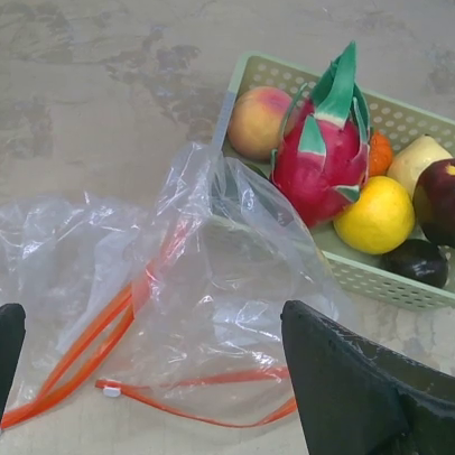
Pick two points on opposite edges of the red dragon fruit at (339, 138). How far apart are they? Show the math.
Real size ~ 7.5 cm
Endpoints: (298, 115), (368, 155)
Apparent size = sqrt((368 - 298)**2 + (155 - 115)**2) = 81 px
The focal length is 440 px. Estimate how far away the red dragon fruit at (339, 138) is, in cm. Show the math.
Depth = focal length * real size / apparent size = 440 * 7.5 / 81 = 40.7 cm
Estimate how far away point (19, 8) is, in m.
0.54
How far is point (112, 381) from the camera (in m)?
0.40
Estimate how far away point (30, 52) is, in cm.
52.2
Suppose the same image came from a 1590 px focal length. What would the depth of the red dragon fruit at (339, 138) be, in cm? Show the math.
Depth = focal length * real size / apparent size = 1590 * 7.5 / 81 = 147.2 cm
